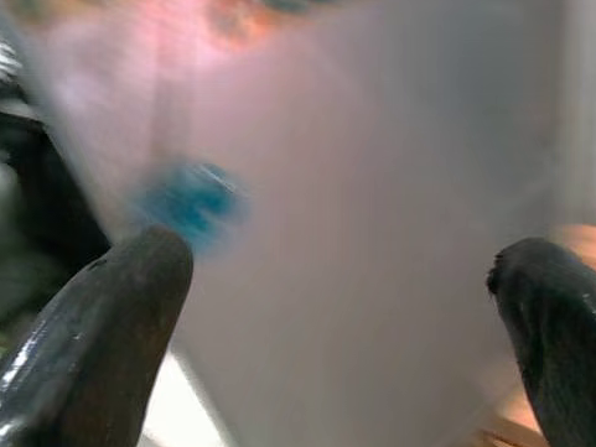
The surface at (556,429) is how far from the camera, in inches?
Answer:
About 3.1 inches.
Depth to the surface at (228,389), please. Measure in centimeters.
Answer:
About 35.9 centimeters.
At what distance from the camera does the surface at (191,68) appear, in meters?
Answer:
About 0.268 meters.
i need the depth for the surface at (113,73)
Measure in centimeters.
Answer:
About 25.0 centimeters.
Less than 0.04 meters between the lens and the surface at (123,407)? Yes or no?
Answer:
No.
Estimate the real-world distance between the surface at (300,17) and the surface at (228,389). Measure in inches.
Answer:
About 9.9 inches.
